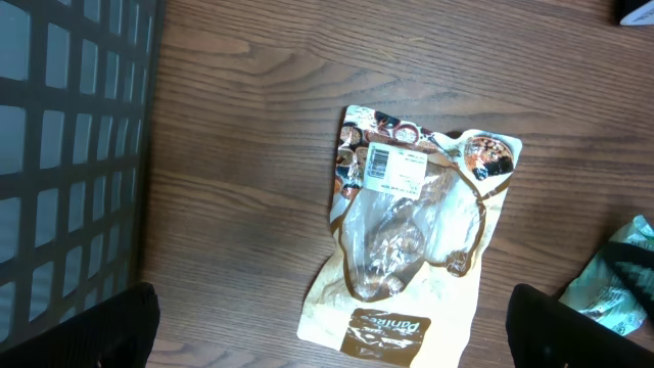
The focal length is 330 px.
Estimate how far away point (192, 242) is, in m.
0.305
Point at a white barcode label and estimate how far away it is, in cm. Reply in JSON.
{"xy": [395, 165], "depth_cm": 27.5}
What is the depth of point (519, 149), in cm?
30.4
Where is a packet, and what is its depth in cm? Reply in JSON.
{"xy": [421, 184], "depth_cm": 27.7}
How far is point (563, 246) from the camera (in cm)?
32.1
